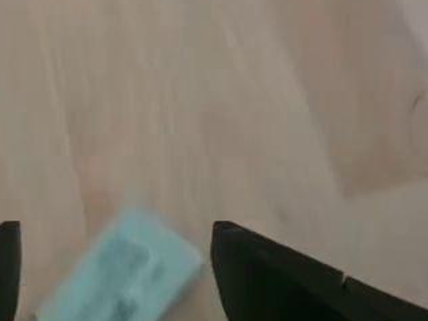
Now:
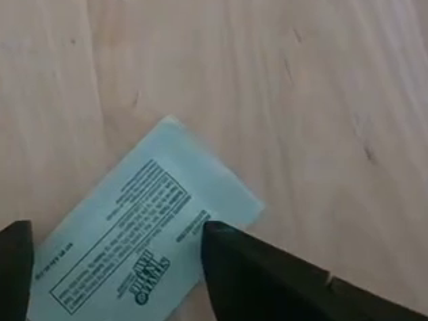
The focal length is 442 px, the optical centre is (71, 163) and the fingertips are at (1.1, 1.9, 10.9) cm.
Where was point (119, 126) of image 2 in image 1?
[96, 211]
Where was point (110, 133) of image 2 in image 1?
[89, 215]
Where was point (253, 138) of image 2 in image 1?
[195, 211]
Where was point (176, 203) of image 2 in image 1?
[140, 262]
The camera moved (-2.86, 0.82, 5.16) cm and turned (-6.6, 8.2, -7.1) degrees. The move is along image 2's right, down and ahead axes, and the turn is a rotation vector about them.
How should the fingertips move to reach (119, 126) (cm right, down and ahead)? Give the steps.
Match in image 1: (96, 211)
Lens distortion: small
Without the rotation = (96, 211) rotated by (6.6, -8.2, 7.1) degrees = (30, 159)
Parallax in x = 30 - 119 = -89 px
Pixels from centre = 30 - 71 = -41 px
Depth = (focal length · move right - pixels from centre · move ahead) / parallax = (442 · (-2.86) - (-41) · 5.16) / (-89) = (-1264.12 - (-211.56)) / (-89) = -1052.56 / (-89) = 11.8 cm
Right of the camera = (x - centre x) · depth / focal length = (119 - 71) · 11.8 / 442 = 1.3 cm
Down from the camera = (y - centre y) · depth / focal length = (126 - 163) · 11.8 / 442 = -1.0 cm
From the fingertips = (right, down, depth) - fingertips = (1.3, -1.0, 11.8) - (1.1, 1.9, 10.9) = (0.2, -2.9, 0.9) cm
Between the fingers? no
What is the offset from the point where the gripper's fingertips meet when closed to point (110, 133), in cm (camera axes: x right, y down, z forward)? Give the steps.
Match in image 1: (89, 215)
Lens distortion: small
Without the rotation = (89, 215) rotated by (6.6, -8.2, 7.1) degrees = (22, 162)
Parallax in x = 22 - 110 = -88 px
Pixels from centre = 22 - 71 = -49 px
Depth = (focal length · move right - pixels from centre · move ahead) / parallax = (442 · (-2.86) - (-49) · 5.16) / (-88) = (-1264.12 - (-252.84)) / (-88) = -1011.28 / (-88) = 11.5 cm
Right of the camera = (x - centre x) · depth / focal length = (110 - 71) · 11.5 / 442 = 1.0 cm
Down from the camera = (y - centre y) · depth / focal length = (133 - 163) · 11.5 / 442 = -0.8 cm
From the fingertips = (right, down, depth) - fingertips = (1.0, -0.8, 11.5) - (1.1, 1.9, 10.9) = (-0.1, -2.7, 0.6) cm
Between the fingers? no
